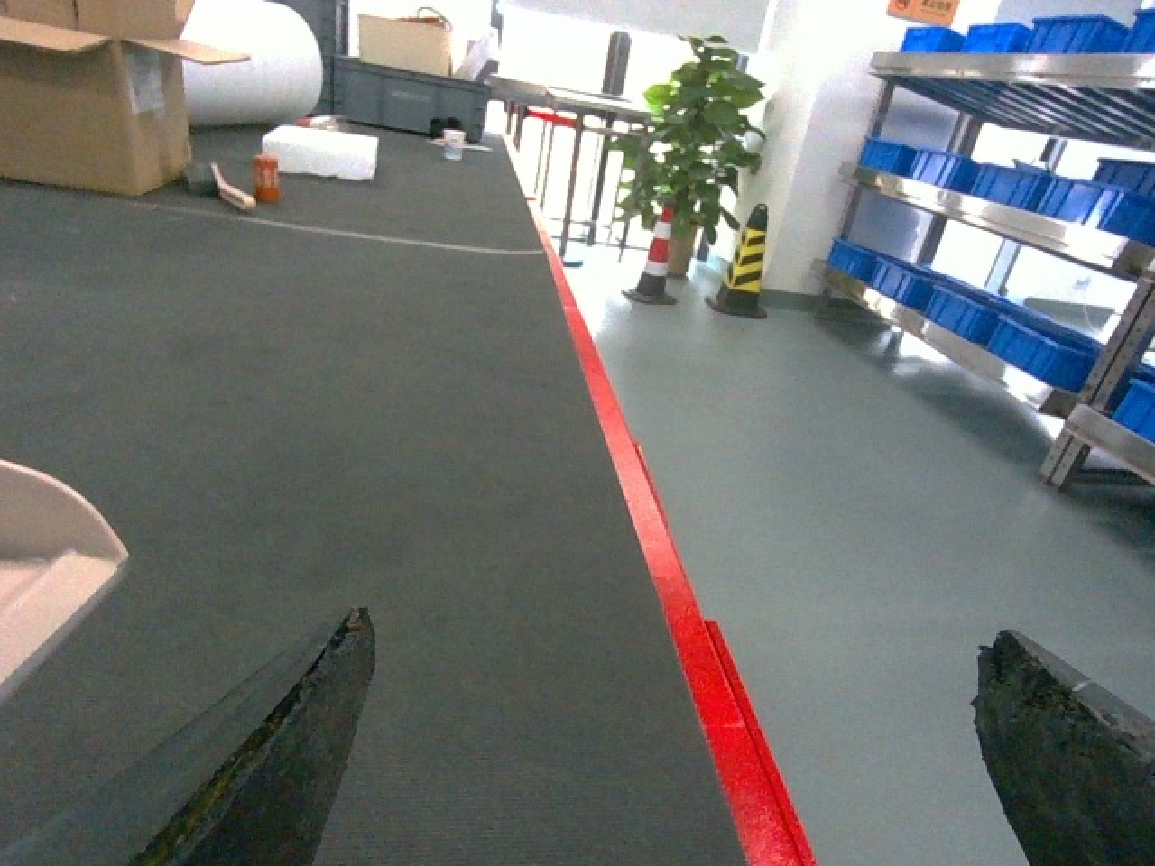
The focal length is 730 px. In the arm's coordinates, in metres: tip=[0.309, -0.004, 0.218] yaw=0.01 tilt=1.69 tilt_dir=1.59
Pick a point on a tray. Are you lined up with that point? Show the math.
Tray: pixel (46, 543)
Going straight down, the gripper lands: below the image
Gap right in the image ≈ -0.192 m
Gap up in the image ≈ 0.127 m
Image right, in the arm's axes = (cos(yaw), sin(yaw)) = (cos(0.01), sin(0.01)) = (1.000, 0.010)
Image up, in the arm's axes = (-sin(yaw), cos(yaw)) = (-0.010, 1.000)
Move = gap right · image right + gap up · image up = -0.192 · (1.000, 0.010) + 0.127 · (-0.010, 1.000) = (-0.193, 0.125) m
Target = tip + move = (0.309, -0.004) + (-0.193, 0.125) = (0.116, 0.121) m
Distance to move = √((-0.193)² + 0.125²) = 0.230 m
Lined up (within 0.02 m)? 0.230 ≥ 0.02, so no
